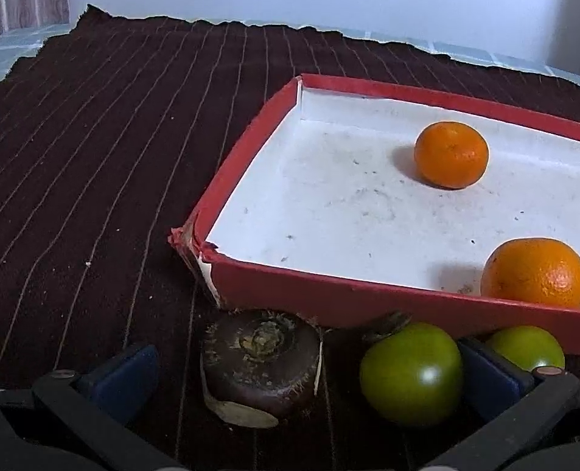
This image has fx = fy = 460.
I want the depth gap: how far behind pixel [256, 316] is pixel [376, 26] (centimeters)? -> 67.3
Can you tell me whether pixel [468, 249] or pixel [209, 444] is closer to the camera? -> pixel [209, 444]
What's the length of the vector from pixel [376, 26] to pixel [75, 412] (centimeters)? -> 89.3
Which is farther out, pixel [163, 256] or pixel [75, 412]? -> pixel [163, 256]
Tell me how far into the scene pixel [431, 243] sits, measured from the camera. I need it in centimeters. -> 21.5
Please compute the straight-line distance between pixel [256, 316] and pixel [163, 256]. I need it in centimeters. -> 6.9
